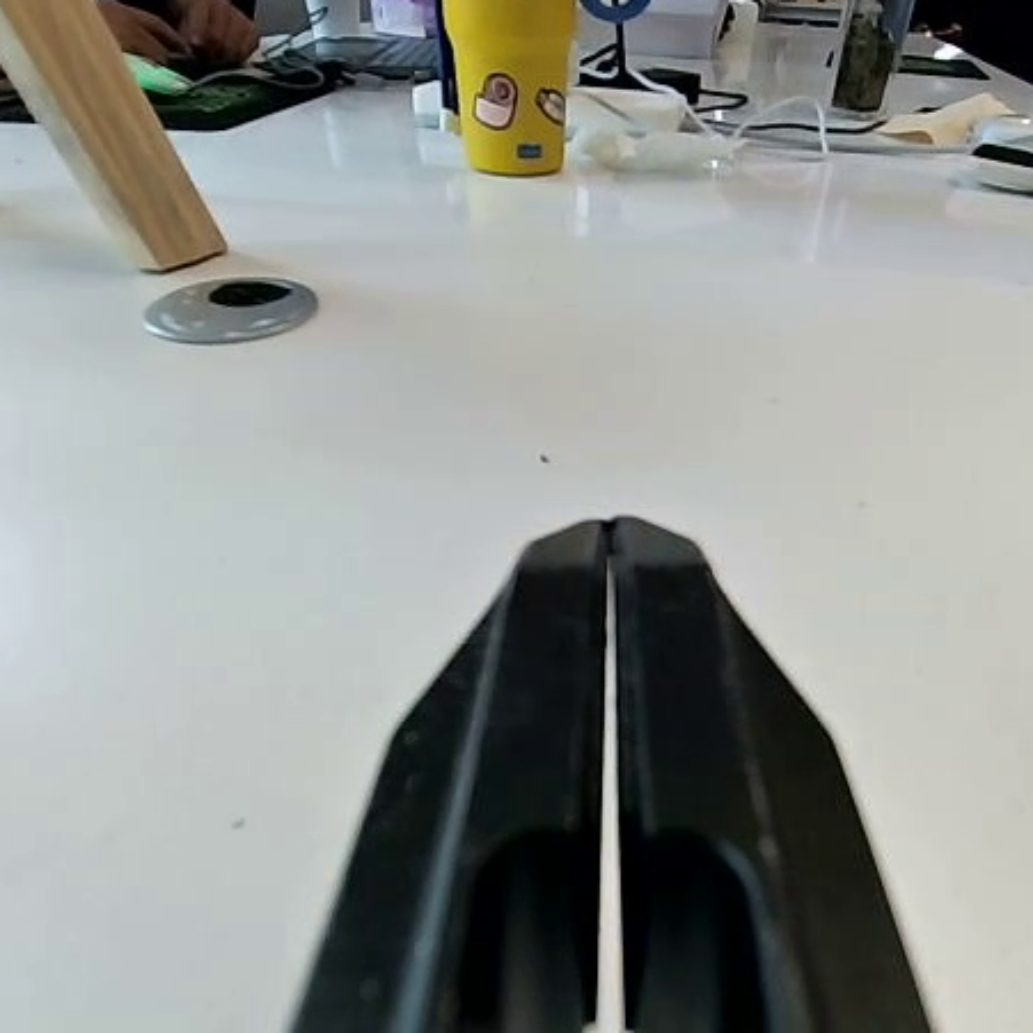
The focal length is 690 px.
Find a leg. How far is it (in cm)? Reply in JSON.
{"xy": [26, 1], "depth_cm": 22.6}
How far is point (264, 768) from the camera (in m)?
0.113
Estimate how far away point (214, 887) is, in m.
0.097
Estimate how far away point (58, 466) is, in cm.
17.8
